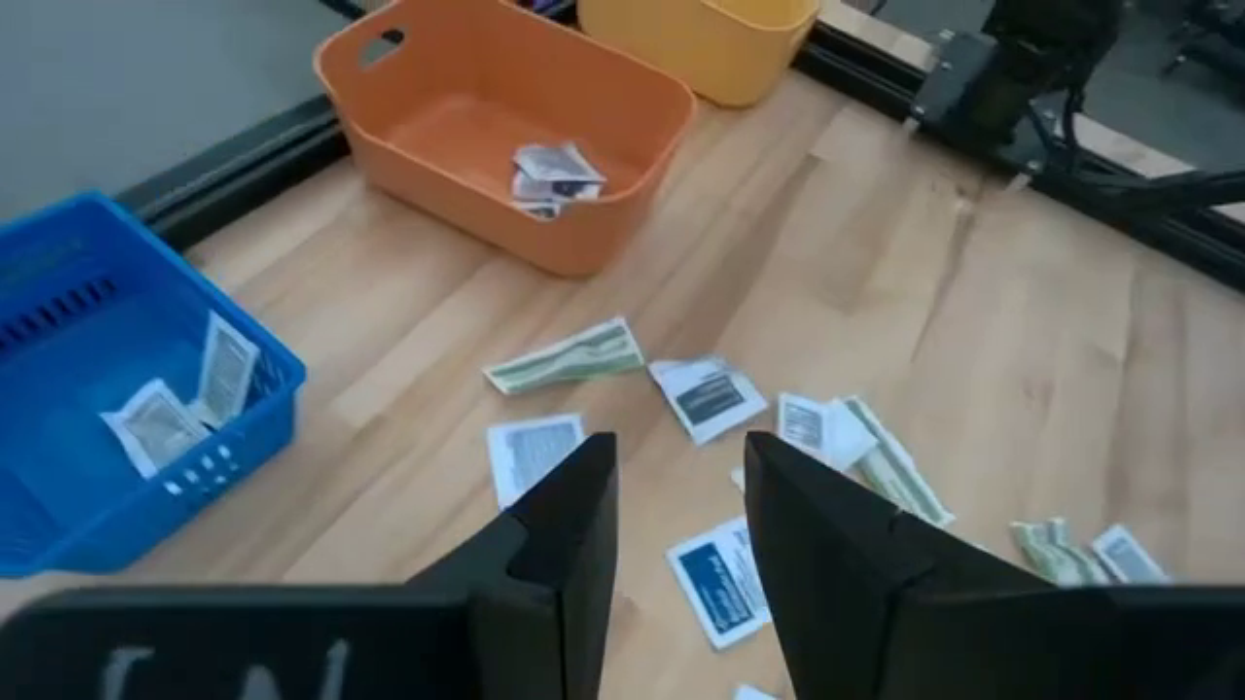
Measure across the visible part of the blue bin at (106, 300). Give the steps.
Actual span ≈ 13.6 cm
Edge pixels: (152, 236), (152, 545)
Apparent span = 545 − 236 = 309 px
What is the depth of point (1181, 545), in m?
0.364
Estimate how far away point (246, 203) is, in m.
0.370
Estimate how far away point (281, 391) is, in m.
0.256
